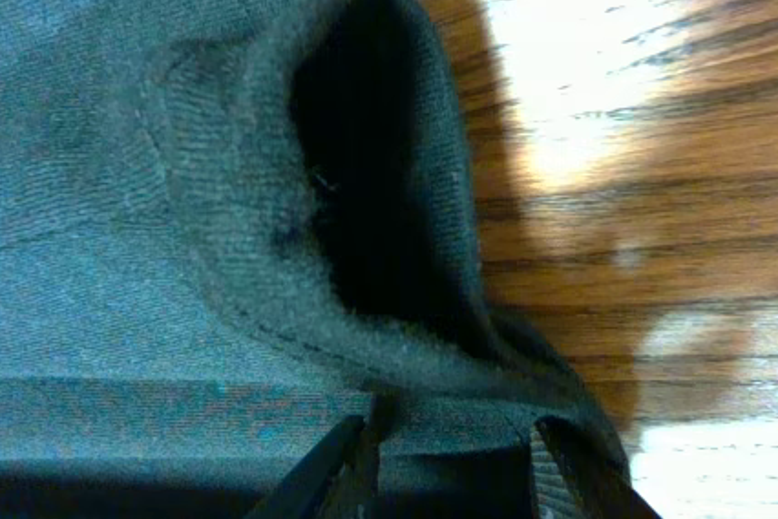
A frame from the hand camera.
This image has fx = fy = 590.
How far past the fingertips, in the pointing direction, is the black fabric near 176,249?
9 millimeters
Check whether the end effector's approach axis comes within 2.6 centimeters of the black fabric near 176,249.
no
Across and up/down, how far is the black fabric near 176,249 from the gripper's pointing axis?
43 millimeters to the left, 31 millimeters up
